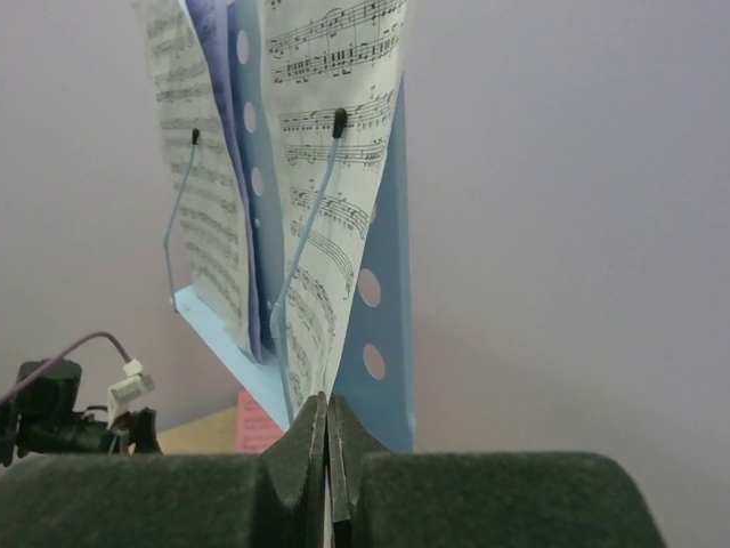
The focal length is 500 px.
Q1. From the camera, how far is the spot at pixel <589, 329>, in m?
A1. The depth is 0.614 m.

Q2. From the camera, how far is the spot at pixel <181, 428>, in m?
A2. The depth is 1.012 m.

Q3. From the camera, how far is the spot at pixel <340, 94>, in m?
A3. The depth is 0.211 m.

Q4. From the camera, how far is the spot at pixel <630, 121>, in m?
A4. The depth is 0.523 m.

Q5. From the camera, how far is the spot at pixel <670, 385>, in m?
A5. The depth is 0.543 m.

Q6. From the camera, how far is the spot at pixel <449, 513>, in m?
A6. The depth is 0.036 m.

